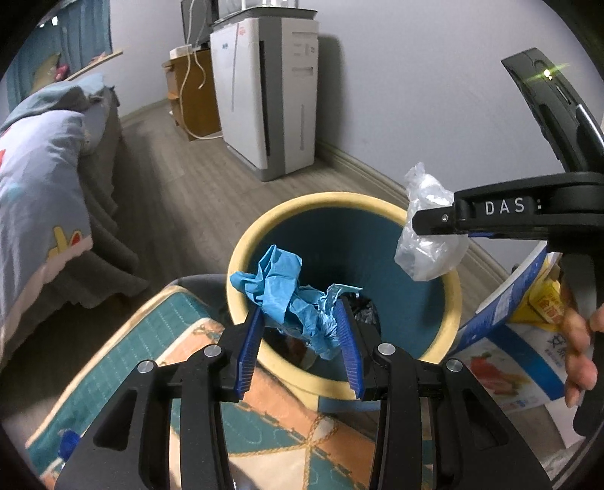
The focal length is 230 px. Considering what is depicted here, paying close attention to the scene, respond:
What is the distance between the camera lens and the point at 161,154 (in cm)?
99.9

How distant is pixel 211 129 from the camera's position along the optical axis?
3.568 feet

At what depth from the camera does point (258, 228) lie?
0.890 feet

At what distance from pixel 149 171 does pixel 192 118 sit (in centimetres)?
36.4

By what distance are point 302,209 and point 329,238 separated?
73mm

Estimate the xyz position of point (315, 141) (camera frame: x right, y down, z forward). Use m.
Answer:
(0.050, -0.432, 0.861)

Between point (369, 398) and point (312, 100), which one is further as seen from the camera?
point (312, 100)

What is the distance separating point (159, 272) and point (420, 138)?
789 mm

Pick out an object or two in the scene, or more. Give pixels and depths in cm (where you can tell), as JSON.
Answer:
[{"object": "round trash bin", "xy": [339, 199], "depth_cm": 31.1}, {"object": "bag", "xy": [430, 259], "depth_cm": 14.7}, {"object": "bed", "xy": [38, 169]}, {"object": "white appliance", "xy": [272, 94], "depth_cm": 56.7}, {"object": "crumpled blue paper wad", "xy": [290, 297], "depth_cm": 11.4}]

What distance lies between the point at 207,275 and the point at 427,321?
322mm

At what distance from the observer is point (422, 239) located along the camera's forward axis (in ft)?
0.502

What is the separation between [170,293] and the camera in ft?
0.793

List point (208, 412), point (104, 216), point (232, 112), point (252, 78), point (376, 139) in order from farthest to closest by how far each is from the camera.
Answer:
point (232, 112) > point (376, 139) > point (252, 78) > point (104, 216) > point (208, 412)

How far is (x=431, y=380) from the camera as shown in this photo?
6.0 centimetres

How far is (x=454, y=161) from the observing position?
1.537 ft

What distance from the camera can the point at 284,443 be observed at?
0.151 meters

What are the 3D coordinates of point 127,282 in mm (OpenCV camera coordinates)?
(-390, 74, 404)

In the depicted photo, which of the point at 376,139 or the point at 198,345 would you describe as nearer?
the point at 198,345
